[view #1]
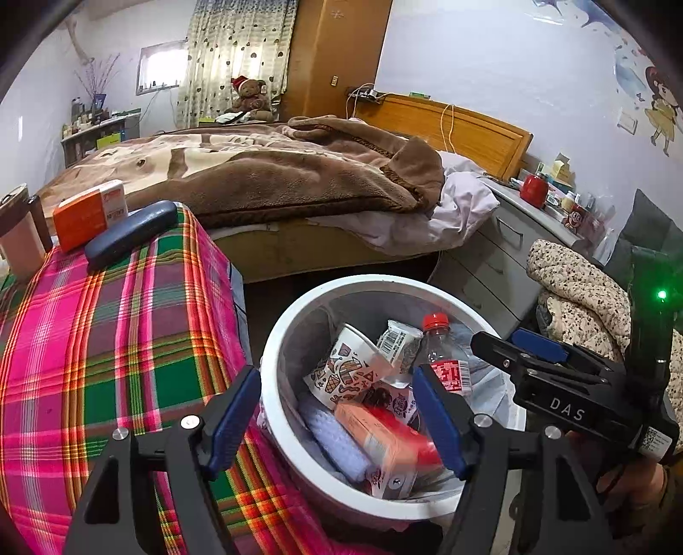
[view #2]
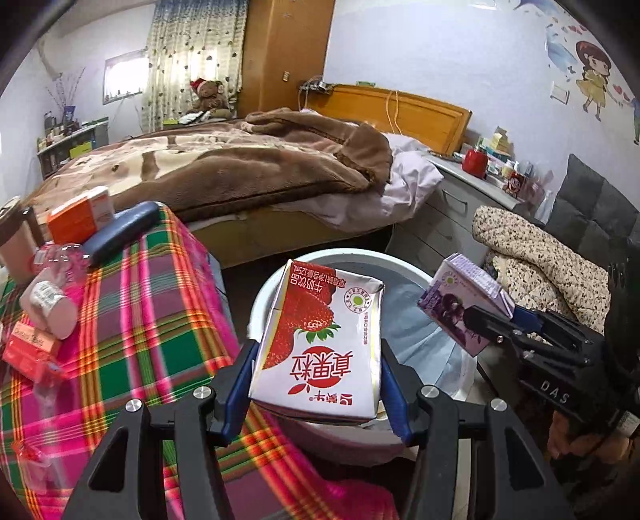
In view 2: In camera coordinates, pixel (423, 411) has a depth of 0.070 metres.
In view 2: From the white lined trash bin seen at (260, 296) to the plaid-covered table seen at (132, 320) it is 0.139 metres.
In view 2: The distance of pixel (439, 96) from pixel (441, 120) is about 0.211 metres.
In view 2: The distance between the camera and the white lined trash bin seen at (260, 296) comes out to 0.242 metres.
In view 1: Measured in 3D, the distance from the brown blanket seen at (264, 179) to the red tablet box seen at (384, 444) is 0.579 metres.
